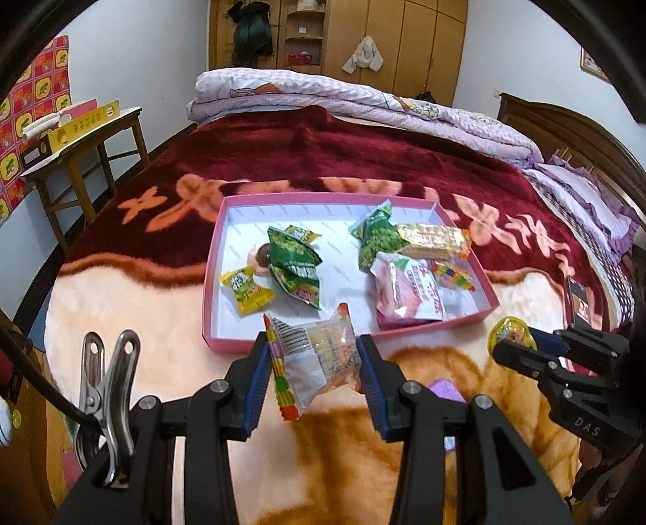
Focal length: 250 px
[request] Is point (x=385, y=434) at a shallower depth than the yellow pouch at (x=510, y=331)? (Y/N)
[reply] Y
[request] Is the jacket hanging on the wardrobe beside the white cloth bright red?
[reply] No, it is dark green.
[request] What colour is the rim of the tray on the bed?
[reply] Pink.
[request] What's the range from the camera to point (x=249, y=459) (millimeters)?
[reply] approximately 137 millimetres
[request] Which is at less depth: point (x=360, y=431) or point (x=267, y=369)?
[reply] point (x=267, y=369)
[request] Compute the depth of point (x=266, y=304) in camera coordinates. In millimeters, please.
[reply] approximately 217 millimetres
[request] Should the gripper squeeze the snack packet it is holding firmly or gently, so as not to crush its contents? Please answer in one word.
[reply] Gently
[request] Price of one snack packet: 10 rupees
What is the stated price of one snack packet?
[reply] The stated price of one snack packet is 10 rupees.
